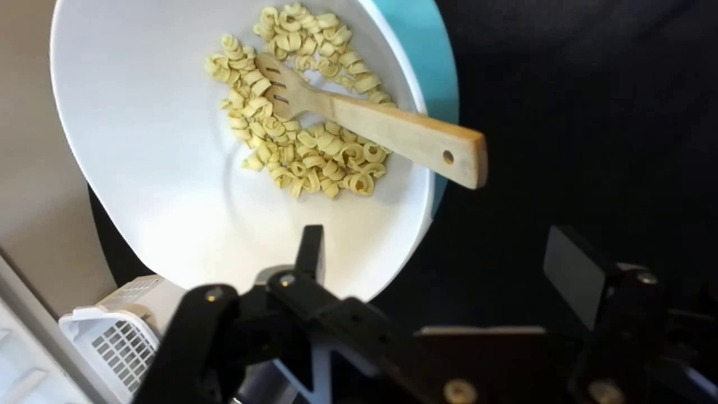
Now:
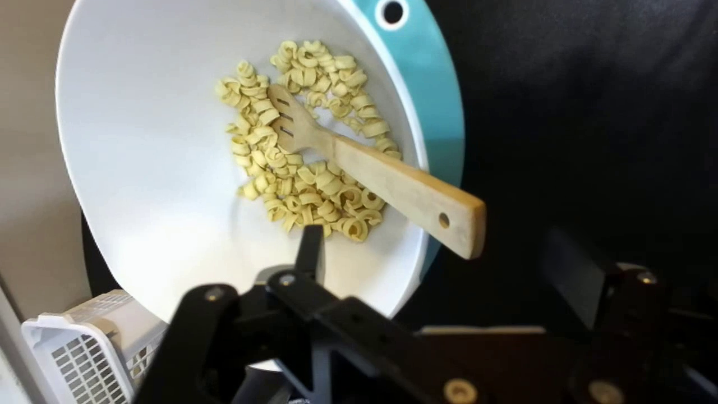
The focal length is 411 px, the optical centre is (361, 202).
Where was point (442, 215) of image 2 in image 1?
[445, 153]
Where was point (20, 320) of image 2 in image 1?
[55, 318]
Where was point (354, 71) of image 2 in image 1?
[337, 28]
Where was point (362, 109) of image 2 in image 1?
[351, 65]
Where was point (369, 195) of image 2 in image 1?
[370, 149]
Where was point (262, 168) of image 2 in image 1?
[263, 139]
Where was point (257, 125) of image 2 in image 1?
[250, 98]
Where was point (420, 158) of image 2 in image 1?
[418, 102]
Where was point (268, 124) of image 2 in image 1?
[261, 95]
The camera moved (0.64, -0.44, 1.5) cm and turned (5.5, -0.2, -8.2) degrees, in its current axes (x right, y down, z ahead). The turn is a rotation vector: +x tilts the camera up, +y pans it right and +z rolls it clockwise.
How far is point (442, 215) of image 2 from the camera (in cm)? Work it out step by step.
In image 1: (445, 153)
Lens distortion: small
Without the rotation = (445, 153) rotated by (-5.5, 0.2, 8.2) degrees = (449, 205)
Disparity in y = 205 − 215 = -10 px
Pixels from centre = 205 − 202 = 3 px
Depth = (focal length × move down − pixels from centre × move ahead) / disparity = (411 × (-0.44) − 3 × 1.5) / (-10) = (-180.84 − 4.5) / (-10) = -185.34 / (-10) = 18.5 cm
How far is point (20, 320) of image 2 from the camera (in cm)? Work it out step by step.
In image 1: (55, 318)
Lens distortion: small
Without the rotation = (55, 318) rotated by (-5.5, 0.2, 8.2) degrees = (32, 315)
Disparity in x = 32 − 20 = 12 px
Pixels from centre = 32 − 361 = -329 px
Depth = (focal length × move right − pixels from centre × move ahead) / disparity = (411 × 0.64 − (-329) × 1.5) / 12 = (263.04 − (-493.5)) / 12 = 756.54 / 12 = 63.0 cm
